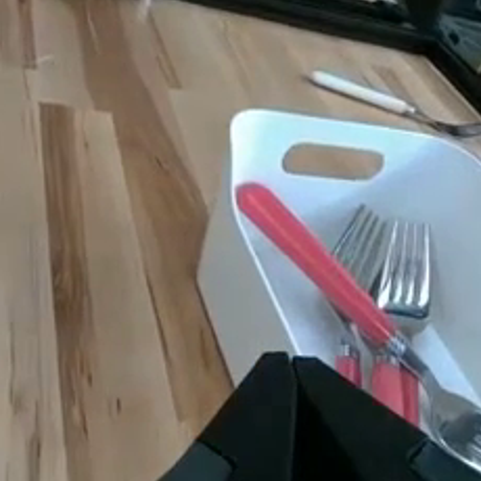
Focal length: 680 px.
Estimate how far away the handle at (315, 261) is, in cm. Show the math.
Physical size ≈ 9.6 cm
Edge pixels: (243, 186), (389, 338)
Size in the image = √((389 − 243)² + (338 − 186)²) = 211 px
Depth = focal length × physical size ÷ size in the image = 680 × 9.6 ÷ 211 = 30.9 cm
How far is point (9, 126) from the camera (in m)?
0.378
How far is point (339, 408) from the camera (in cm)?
8.3
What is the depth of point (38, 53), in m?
0.454
